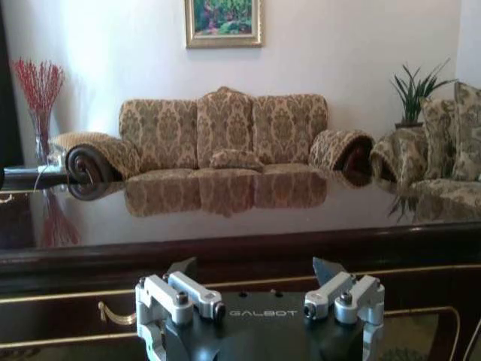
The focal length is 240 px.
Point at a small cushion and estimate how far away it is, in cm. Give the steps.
Position in the image: (228, 158)
Edge pixels: (211, 158), (259, 161)
Apparent size = sqrt((259 - 211)^2 + (161 - 158)^2) = 48 px
Physical size ≈ 39.0 cm
Depth = focal length * physical size / apparent size = 240 * 39.0 / 48 = 195.0 cm
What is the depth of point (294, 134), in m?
2.38
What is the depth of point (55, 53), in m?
2.51
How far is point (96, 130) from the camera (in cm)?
263.2
